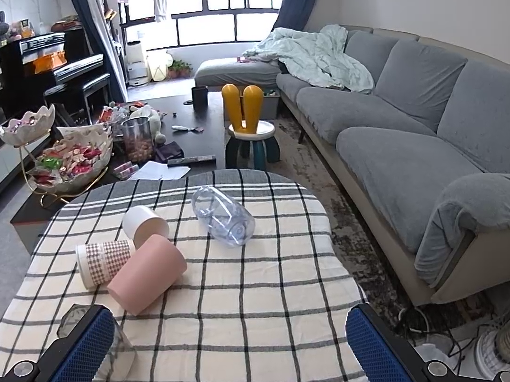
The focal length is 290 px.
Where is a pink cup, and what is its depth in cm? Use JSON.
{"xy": [155, 266], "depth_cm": 38.7}
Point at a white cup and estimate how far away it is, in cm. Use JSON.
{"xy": [143, 223], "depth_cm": 45.1}
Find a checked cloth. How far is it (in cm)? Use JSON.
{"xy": [245, 366], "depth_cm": 32.7}
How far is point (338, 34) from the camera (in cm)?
216.2
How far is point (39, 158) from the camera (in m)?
0.79
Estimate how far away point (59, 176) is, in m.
0.73
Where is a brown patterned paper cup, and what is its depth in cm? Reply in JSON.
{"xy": [101, 262], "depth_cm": 40.3}
